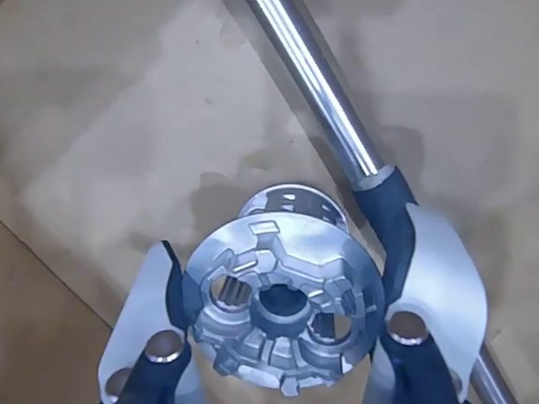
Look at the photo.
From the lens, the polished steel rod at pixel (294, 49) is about 13.1 cm away.
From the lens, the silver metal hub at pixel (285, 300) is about 12.3 cm away.
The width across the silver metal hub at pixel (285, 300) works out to 5.4 cm.
